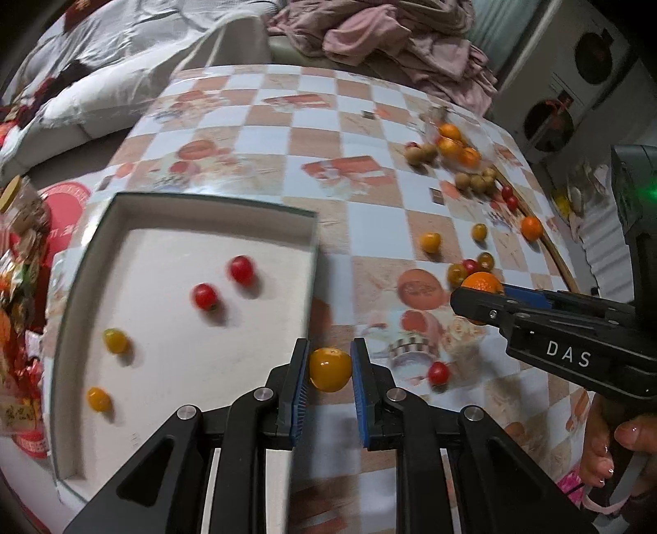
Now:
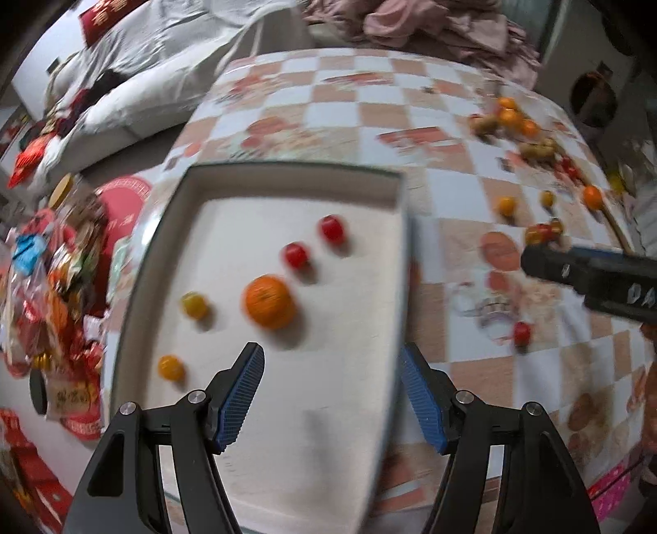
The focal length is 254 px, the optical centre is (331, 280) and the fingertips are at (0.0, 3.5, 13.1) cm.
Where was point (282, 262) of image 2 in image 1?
[192, 302]
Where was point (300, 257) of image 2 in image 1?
[208, 299]
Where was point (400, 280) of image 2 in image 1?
[304, 326]
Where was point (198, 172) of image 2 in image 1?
[123, 199]
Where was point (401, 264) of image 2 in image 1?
[306, 309]
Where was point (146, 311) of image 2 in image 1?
[75, 341]
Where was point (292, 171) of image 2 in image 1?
[208, 205]
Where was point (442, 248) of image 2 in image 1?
[356, 288]
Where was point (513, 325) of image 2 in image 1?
[430, 364]
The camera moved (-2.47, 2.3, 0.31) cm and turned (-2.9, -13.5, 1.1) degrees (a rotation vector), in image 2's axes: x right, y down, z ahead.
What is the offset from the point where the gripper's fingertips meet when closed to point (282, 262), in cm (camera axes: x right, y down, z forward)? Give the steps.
In image 1: (192, 302)
Lens distortion: noticeable, but triangulation still works here
Corrected for the turn = (192, 302) rotated by (2.9, 13.5, -1.1) degrees = (263, 290)
Disparity in y = 290 - 262 = 28 px
Pixels from centre = 290 - 280 = 10 px
Depth = (focal length × move down - pixels from centre × move ahead) / disparity = (254 × 2.3 - 10 × 0.31) / 28 = (584.2 - 3.1) / 28 = 581.1 / 28 = 20.8 cm
Right of the camera = (x - centre x) × depth / focal length = (282 - 331) × 20.8 / 254 = -4.0 cm
Down from the camera = (y - centre y) × depth / focal length = (262 - 280) × 20.8 / 254 = -1.5 cm
Offset = (right, down, depth) - fingertips = (-4.0, -1.5, 20.8) - (0.0, 3.5, 13.1) = (-4.0, -5.0, 7.7) cm
Between the fingers? no
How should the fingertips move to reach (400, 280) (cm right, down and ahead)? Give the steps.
In image 1: (304, 326)
Lens distortion: too large to triangulate
Depth ≈ 15.9 cm
Right of the camera ≈ 4.5 cm
Down from the camera ≈ 0.0 cm
Offset = (right, down, depth) - fingertips = (4.5, 0.0, 15.9) - (0.0, 3.5, 13.1) = (4.5, -3.5, 2.8) cm
Between the fingers? no
